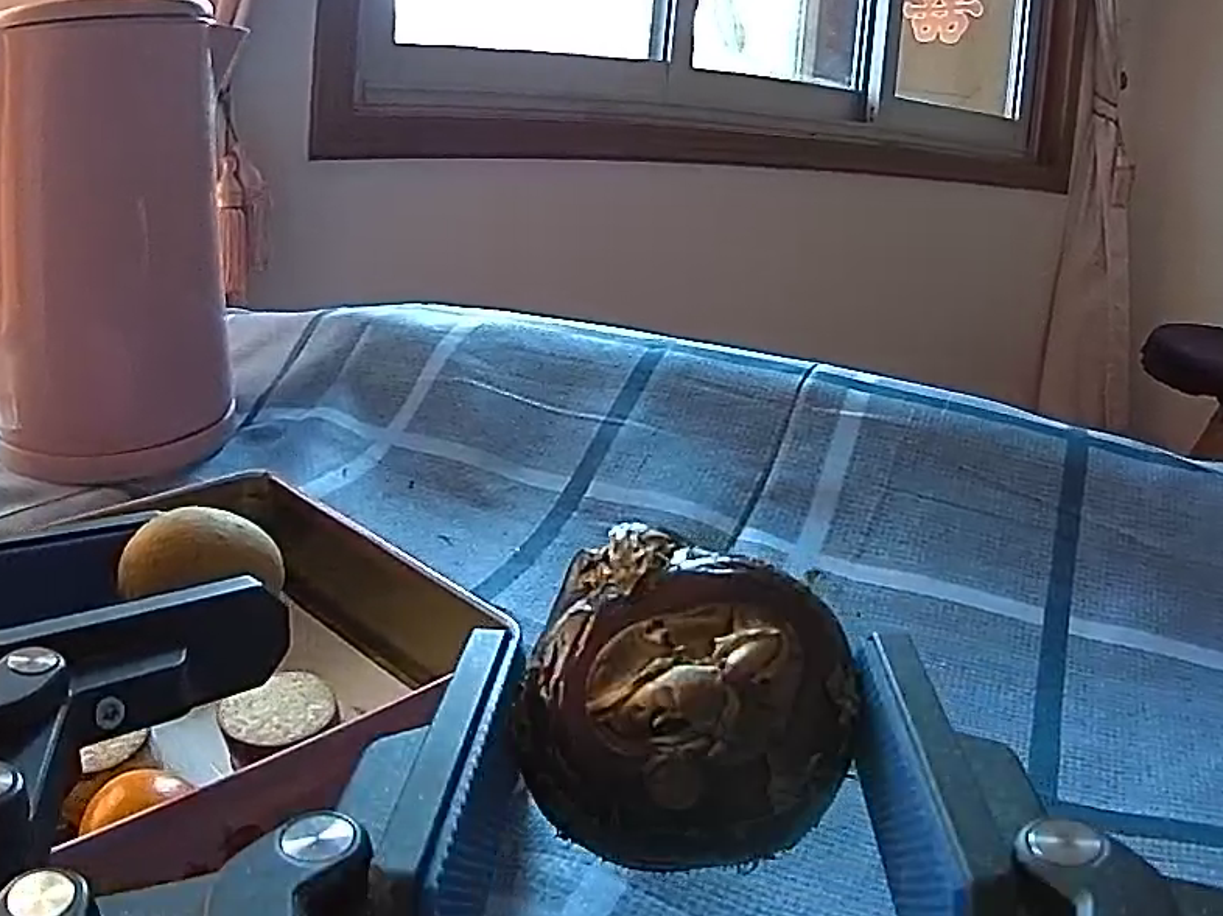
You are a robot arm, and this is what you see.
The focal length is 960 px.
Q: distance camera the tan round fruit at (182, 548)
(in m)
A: 0.143 m.
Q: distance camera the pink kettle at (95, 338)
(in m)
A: 0.389 m.
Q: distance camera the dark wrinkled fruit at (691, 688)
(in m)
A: 0.102 m.
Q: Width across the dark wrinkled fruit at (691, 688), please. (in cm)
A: 4.0 cm.
